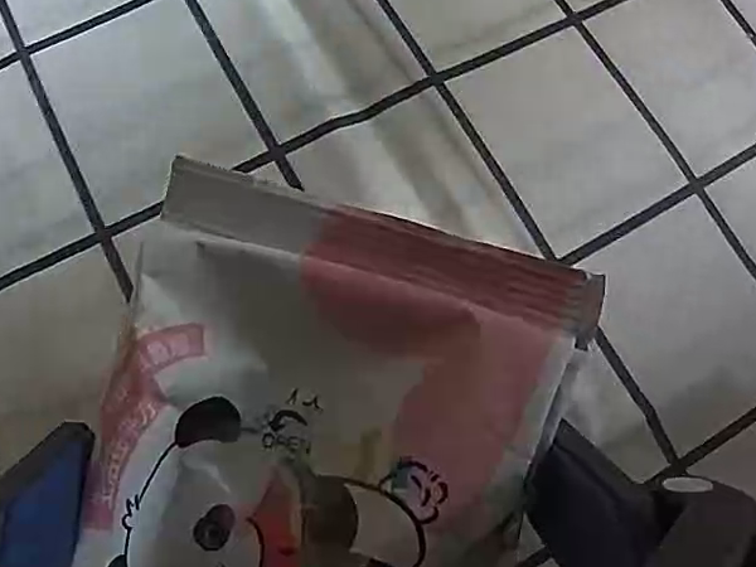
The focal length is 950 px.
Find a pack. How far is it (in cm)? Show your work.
Position in the image: (323, 460)
Opposite edges: (100, 418), (515, 535)
Size in the image = √((515 - 100)² + (535 - 418)²) = 431 px
Real size ≈ 6.1 cm
Depth = focal length × real size / size in the image = 950 × 6.1 / 431 = 13.4 cm
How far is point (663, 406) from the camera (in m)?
0.173
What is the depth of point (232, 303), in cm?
13.4
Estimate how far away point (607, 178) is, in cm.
19.2
